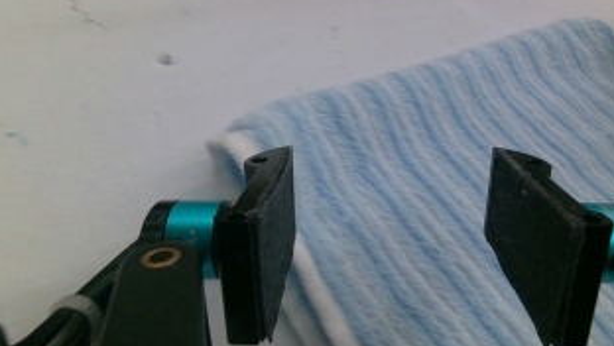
* **the spot at [69, 61] distance to camera (m):** 0.17
* **range to the spot at [477, 0] (m):** 0.27
* **distance from camera to the spot at [189, 150] (m):** 0.15
* **nearest pick (the spot at [209, 28], the spot at [38, 111]):** spot at [38, 111]
